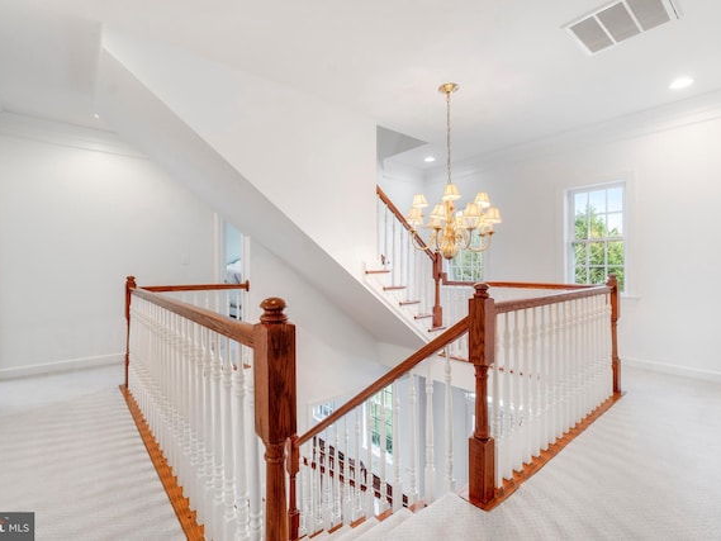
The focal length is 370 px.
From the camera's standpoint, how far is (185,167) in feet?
11.1

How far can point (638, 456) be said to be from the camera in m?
2.17

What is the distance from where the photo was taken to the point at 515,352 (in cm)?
207

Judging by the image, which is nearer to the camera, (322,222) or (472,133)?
(322,222)

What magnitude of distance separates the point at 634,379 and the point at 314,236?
3334 millimetres

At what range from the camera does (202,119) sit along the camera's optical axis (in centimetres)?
263

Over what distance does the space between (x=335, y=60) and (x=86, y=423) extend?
323cm

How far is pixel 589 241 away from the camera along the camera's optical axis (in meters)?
4.42

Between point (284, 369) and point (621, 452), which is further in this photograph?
point (621, 452)

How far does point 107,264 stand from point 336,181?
2.95 m

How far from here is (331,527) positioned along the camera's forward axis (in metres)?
2.52

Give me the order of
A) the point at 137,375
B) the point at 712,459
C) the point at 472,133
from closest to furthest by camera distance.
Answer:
the point at 712,459, the point at 137,375, the point at 472,133

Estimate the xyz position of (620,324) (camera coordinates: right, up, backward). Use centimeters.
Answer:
(285, -60, -415)

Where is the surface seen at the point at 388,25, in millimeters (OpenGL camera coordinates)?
(177, 1585, -2403)

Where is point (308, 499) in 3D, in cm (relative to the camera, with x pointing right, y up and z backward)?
(-38, -164, -264)

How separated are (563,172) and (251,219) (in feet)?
12.1

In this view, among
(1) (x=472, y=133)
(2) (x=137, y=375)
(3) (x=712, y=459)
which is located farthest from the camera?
(1) (x=472, y=133)

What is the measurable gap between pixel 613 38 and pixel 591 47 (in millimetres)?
138

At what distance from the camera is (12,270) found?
12.2ft

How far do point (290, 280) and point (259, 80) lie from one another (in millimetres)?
2106

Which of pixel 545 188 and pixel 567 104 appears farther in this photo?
pixel 545 188

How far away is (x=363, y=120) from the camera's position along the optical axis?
3.67 metres

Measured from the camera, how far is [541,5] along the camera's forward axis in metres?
2.27
